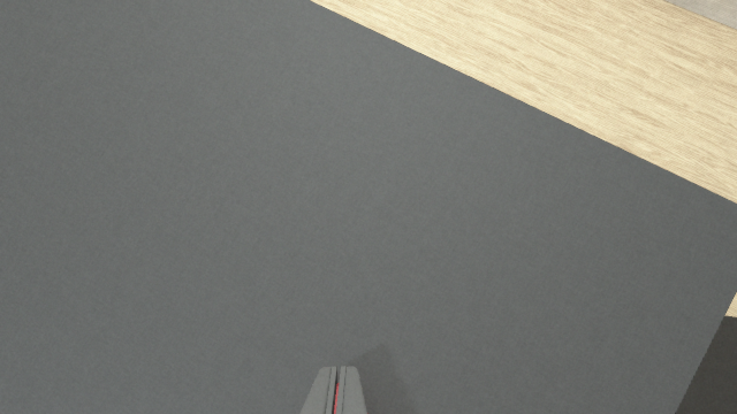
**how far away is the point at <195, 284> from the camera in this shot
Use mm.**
~448 millimetres

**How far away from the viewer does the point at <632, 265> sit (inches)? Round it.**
~16 inches

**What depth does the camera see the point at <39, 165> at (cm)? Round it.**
~49 centimetres

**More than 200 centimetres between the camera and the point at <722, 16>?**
No

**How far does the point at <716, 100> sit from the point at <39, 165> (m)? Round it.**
~1.73 metres

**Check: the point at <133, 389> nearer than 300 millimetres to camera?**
No

